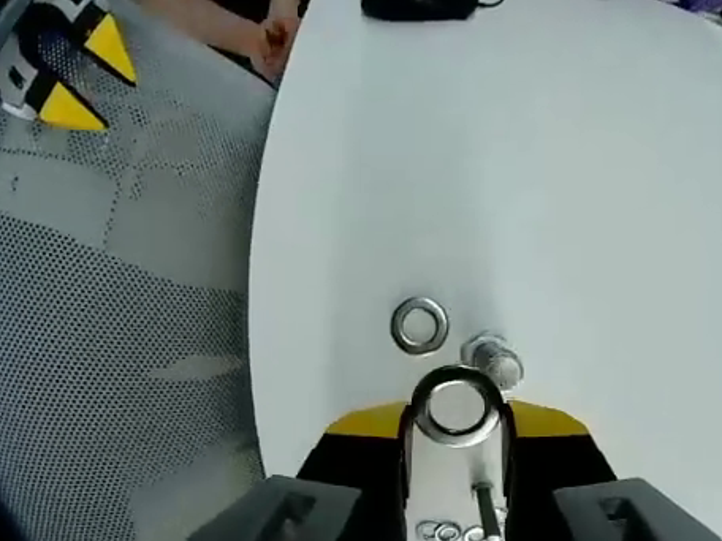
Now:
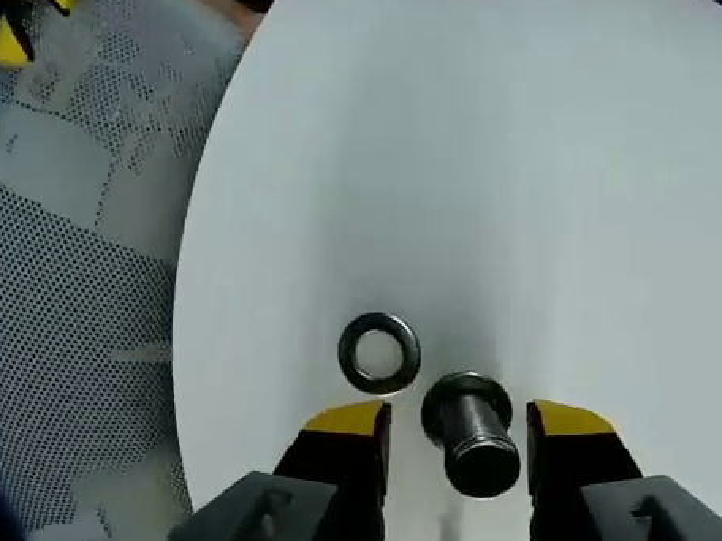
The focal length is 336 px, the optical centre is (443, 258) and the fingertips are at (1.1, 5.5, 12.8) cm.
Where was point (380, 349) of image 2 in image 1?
[420, 323]
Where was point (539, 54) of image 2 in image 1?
[516, 91]
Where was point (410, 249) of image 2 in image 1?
[434, 251]
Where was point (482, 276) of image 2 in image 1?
[487, 265]
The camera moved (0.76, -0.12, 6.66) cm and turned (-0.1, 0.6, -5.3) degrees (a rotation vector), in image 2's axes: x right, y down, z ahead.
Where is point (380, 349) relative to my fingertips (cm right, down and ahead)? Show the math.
In image 1: (420, 323)
Lens distortion: small
With the camera's turn undone = (420, 323) rotated by (0.1, -0.6, 5.3) degrees = (411, 320)
Disparity in x = 411 − 380 = 31 px
Pixels from centre = 411 − 443 = -32 px
Depth = (focal length × move right − pixels from centre × move ahead) ÷ disparity = (336 × 0.76 − (-32) × 6.66) ÷ 31 = (255.36 − (-213.12)) ÷ 31 = 468.48 ÷ 31 = 15.1 cm
Right of the camera ≈ -3.0 cm
Down from the camera ≈ 4.3 cm
Offset = (right, down, depth) − fingertips = (-3.0, 4.3, 15.1) − (1.1, 5.5, 12.8) = (-4.1, -1.2, 2.3) cm
If I closed now, would that point be between the fingertips? no
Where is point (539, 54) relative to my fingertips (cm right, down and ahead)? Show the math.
In image 1: (516, 91)
Lens distortion: too large to triangulate
Depth by eye ≈ 17.7 cm
Right of the camera ≈ 6.1 cm
Down from the camera ≈ -12.9 cm
Offset = (right, down, depth) − fingertips = (6.1, -12.9, 17.7) − (1.1, 5.5, 12.8) = (5.0, -18.4, 4.9) cm
If I closed now, would that point be between the fingertips? no
